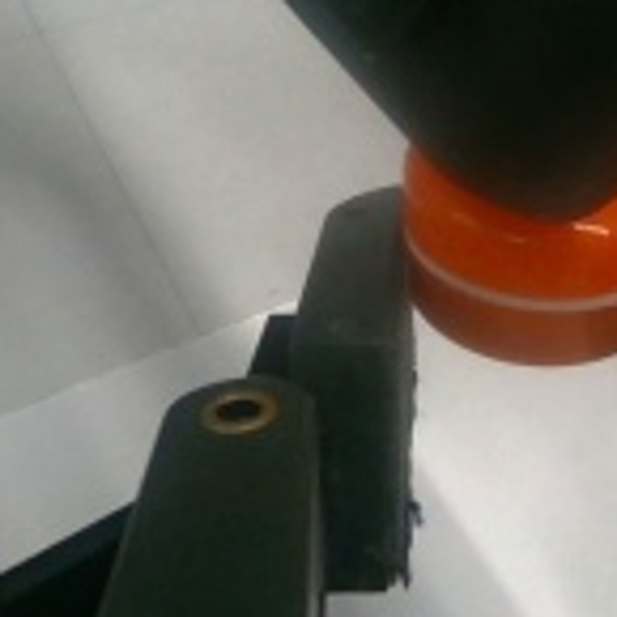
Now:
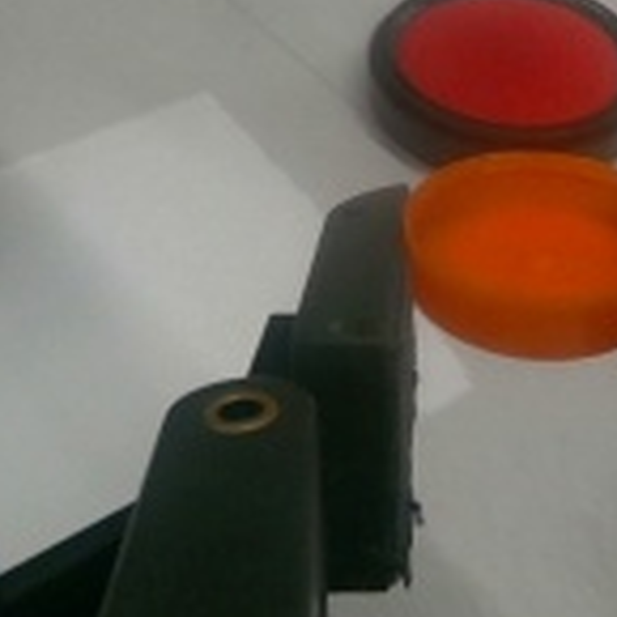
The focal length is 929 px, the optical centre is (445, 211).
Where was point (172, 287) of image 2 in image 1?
[493, 501]
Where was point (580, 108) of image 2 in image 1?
out of view
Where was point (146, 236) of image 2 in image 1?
[456, 422]
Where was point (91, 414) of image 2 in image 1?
out of view
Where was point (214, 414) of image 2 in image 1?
on the gripper
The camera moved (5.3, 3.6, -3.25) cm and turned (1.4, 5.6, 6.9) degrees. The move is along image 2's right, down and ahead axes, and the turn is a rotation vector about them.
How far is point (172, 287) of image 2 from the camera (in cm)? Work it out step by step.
Same point in image 1: (493, 501)
Lens distortion: small
With the camera's turn undone = (493, 501) rotated by (-1.4, -5.6, -6.9) degrees = (438, 523)
Shift in x = 438 - 172 = 266 px
Pixels from centre = 438 - 445 = -7 px
Depth = (focal length * move right - pixels from centre * move ahead) / shift = (929 * 5.3 - (-7) * (-3.25)) / 266 = (4923.7 - 22.75) / 266 = 4900.95 / 266 = 18.4 cm
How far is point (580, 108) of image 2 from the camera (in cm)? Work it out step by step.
Same point in image 1: out of view, so can't triangulate
Estimated depth ~ 21.1 cm
